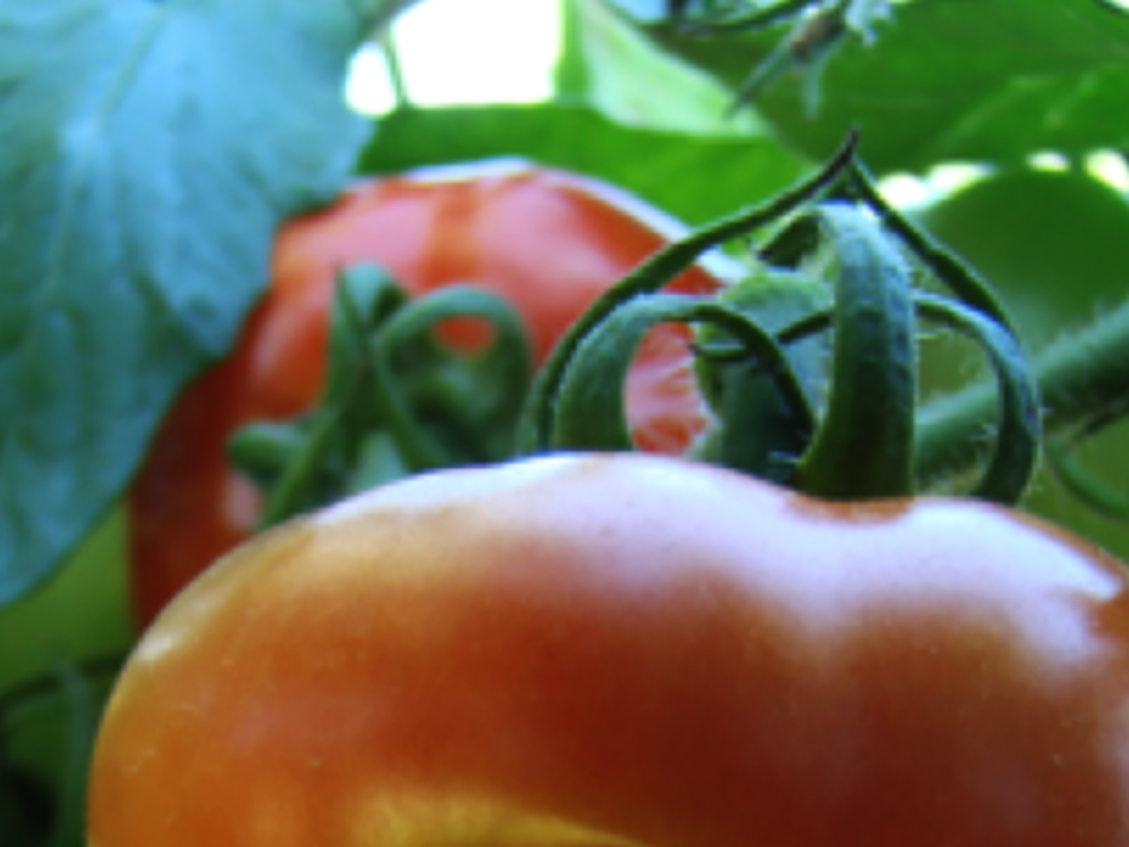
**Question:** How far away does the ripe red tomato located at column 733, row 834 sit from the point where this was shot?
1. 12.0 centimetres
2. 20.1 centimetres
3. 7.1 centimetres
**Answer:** 2.

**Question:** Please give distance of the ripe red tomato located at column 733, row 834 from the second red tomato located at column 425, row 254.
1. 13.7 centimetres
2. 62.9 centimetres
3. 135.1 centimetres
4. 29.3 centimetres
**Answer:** 1.

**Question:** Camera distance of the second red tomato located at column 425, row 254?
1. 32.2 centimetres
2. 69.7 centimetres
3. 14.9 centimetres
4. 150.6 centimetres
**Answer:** 1.

